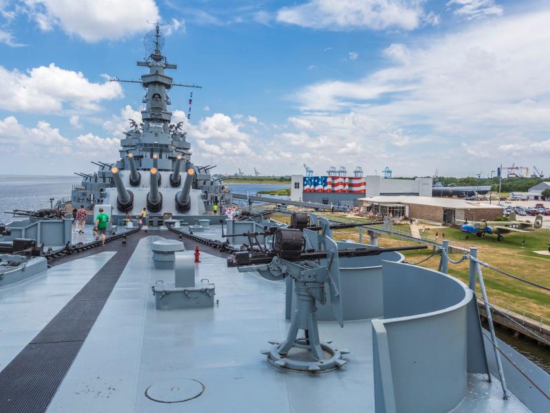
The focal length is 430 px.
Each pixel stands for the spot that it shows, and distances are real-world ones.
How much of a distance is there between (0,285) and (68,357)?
329cm

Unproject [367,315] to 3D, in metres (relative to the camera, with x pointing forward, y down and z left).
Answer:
(5.56, 1.40, -1.19)

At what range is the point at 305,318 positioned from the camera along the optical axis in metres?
3.76

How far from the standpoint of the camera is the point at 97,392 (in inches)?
133

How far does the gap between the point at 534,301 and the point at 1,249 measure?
12.7m

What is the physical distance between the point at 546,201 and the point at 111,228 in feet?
182

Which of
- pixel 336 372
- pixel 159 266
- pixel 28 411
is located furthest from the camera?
pixel 159 266

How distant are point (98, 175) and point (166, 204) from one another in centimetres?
457

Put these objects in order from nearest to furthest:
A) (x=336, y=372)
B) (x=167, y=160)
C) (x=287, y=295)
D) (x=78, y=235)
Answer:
(x=336, y=372) → (x=287, y=295) → (x=78, y=235) → (x=167, y=160)

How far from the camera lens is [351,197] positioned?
3979 cm

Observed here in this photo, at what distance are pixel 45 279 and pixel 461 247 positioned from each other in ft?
52.3

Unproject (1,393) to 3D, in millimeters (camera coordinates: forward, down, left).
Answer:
(3336, 1477, 2157)

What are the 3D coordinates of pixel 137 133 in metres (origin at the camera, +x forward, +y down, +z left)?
(21.17, -3.63, 6.82)

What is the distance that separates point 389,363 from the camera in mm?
2493

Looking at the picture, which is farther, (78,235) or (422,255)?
(422,255)

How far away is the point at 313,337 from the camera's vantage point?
3807 millimetres

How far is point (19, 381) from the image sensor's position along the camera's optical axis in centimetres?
355

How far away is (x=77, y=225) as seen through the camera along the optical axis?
13718 mm

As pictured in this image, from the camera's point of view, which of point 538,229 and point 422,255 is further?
point 538,229

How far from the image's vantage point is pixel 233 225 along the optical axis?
11895mm

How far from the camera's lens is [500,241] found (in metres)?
22.8

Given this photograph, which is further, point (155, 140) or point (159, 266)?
point (155, 140)

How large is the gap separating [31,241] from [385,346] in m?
3.23
